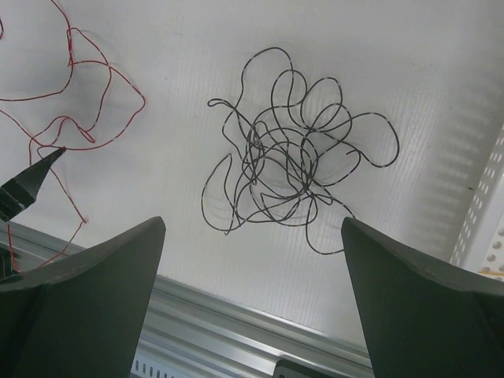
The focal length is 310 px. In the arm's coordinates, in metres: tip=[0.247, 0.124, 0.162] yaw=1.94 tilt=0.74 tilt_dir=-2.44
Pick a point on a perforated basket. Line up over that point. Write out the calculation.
Perforated basket: at (478, 252)
Where the gripper would land: (297, 179)
Gap right in the image ≈ 0.139 m
Gap up in the image ≈ -0.041 m
Image right, in the arm's axes = (cos(yaw), sin(yaw)) = (cos(1.94), sin(1.94)) = (-0.361, 0.933)
Image up, in the arm's axes = (-sin(yaw), cos(yaw)) = (-0.933, -0.361)
Move = gap right × image right + gap up × image up = 0.139 × (-0.361, 0.933) + (-0.041) × (-0.933, -0.361) = (-0.012, 0.144) m
Goal = tip + move = (0.247, 0.124) + (-0.012, 0.144) = (0.235, 0.268) m
Distance to move = √((-0.012)² + 0.144²) = 0.144 m
Lined up before moving (within 0.02 m)? 0.144 ≥ 0.02, so no
